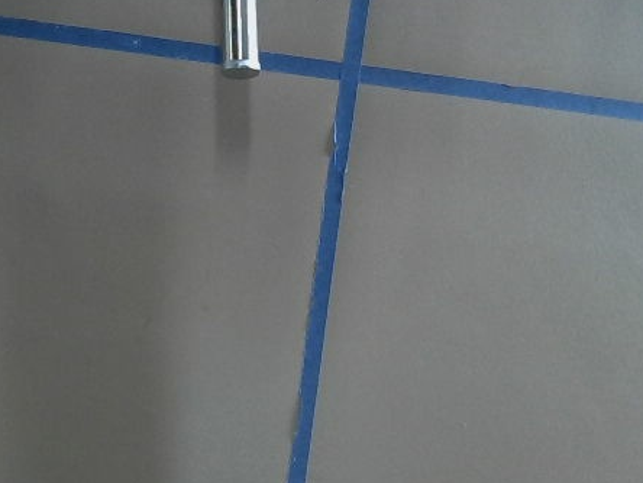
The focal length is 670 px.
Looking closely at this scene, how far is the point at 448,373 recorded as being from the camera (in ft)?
1.26

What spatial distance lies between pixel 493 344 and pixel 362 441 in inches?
3.57

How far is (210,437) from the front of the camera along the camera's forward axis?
1.216ft

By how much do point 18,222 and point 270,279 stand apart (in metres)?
0.14

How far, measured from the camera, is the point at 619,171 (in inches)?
15.31

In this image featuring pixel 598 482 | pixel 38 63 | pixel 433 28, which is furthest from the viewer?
pixel 598 482

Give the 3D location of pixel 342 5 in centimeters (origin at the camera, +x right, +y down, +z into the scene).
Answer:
(1.2, -13.0, 36.4)

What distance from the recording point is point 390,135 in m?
0.37

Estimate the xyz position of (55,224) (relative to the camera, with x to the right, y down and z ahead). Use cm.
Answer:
(-14.4, -0.9, 35.4)

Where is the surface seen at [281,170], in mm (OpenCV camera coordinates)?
(-22, -39, 366)

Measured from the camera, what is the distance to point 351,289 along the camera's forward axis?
37.5cm

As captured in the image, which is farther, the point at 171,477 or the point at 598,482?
the point at 598,482

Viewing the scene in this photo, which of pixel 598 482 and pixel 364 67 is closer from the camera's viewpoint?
pixel 364 67

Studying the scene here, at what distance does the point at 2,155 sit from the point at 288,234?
161 mm

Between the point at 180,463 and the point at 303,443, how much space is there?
69 mm

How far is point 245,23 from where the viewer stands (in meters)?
0.30

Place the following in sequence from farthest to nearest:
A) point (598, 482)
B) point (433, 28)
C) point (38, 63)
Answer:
1. point (598, 482)
2. point (433, 28)
3. point (38, 63)

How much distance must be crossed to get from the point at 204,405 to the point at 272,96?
0.570 feet

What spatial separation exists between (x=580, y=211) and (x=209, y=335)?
218 mm

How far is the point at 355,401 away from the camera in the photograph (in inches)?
14.91

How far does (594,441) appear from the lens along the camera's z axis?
0.40m

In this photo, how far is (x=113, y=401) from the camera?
36.3 cm

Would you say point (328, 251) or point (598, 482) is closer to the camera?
point (328, 251)
